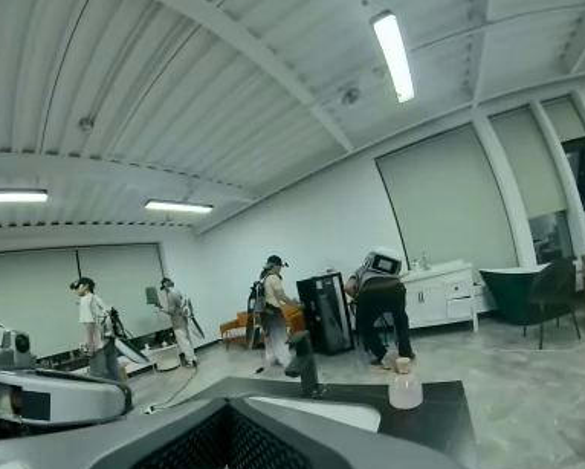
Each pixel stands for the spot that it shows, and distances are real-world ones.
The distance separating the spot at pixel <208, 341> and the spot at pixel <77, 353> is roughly 9.2 ft.
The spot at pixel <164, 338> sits 12.5 ft from the camera.
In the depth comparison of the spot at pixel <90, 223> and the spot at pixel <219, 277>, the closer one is the spot at pixel <90, 223>.
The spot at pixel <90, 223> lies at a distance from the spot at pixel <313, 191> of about 13.1 ft.
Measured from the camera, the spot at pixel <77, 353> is 7.9 ft away.
